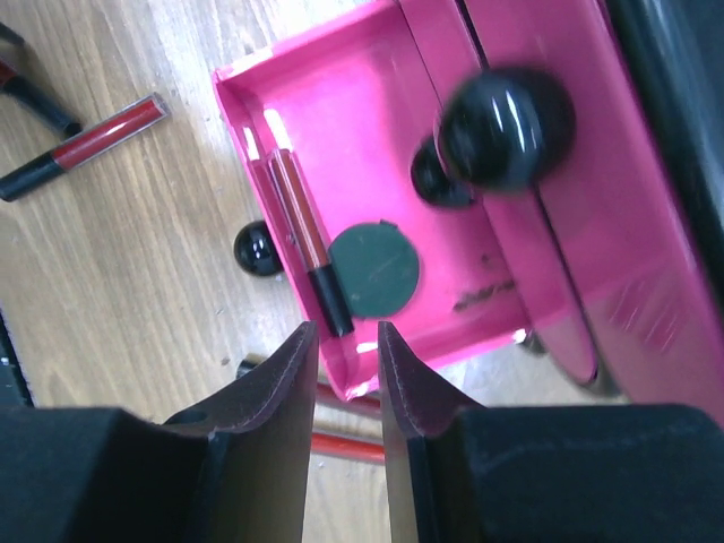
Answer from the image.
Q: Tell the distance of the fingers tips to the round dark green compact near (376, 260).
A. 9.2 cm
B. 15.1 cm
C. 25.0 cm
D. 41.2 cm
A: A.
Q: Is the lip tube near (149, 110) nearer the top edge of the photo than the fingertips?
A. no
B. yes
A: B.
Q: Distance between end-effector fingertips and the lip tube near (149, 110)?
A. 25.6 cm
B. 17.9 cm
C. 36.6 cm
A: B.
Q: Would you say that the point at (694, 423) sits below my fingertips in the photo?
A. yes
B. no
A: A.
